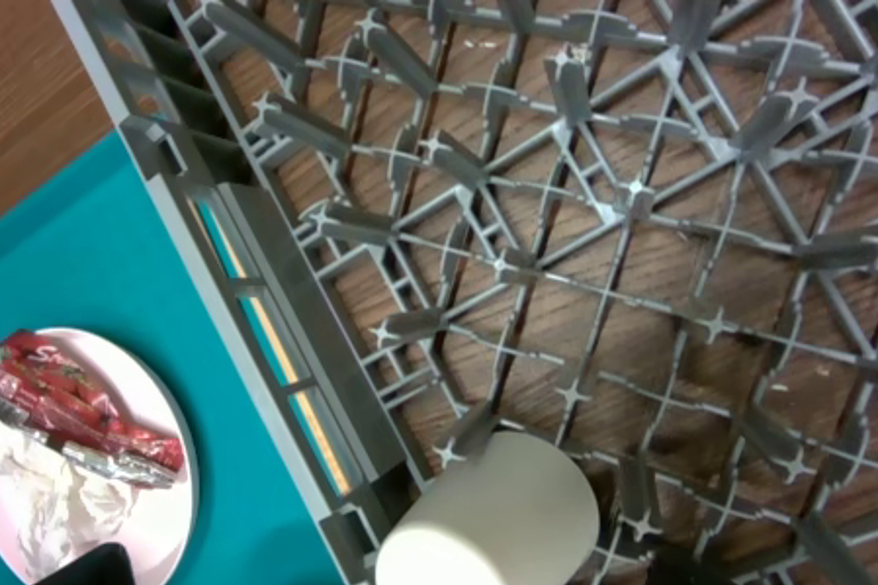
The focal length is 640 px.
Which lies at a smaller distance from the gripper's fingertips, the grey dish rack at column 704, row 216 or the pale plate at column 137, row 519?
grey dish rack
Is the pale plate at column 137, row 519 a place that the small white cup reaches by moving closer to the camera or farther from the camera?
farther
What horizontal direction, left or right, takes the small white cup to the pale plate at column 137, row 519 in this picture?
left
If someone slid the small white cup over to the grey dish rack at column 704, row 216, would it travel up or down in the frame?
up
